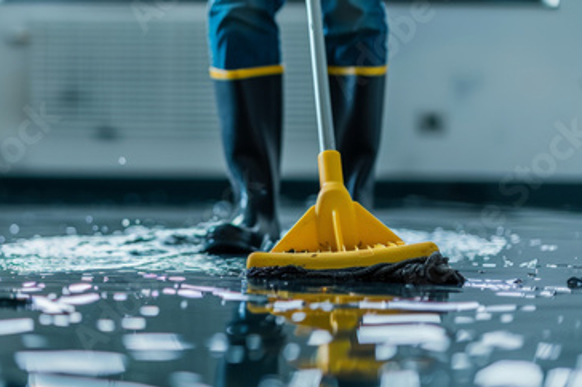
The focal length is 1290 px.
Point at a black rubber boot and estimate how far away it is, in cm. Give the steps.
Position in the image: (250, 163)
Edge pixels: (247, 251), (255, 77)
Size in the image = √((255 - 247)² + (251 - 77)²) = 174 px
Actual size ≈ 31.2 cm
Distance from the camera = focal length · actual size / size in the image = 1290 · 31.2 / 174 = 231.3 cm
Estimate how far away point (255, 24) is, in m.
2.282
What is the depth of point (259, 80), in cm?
229.7
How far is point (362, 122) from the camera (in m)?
2.335
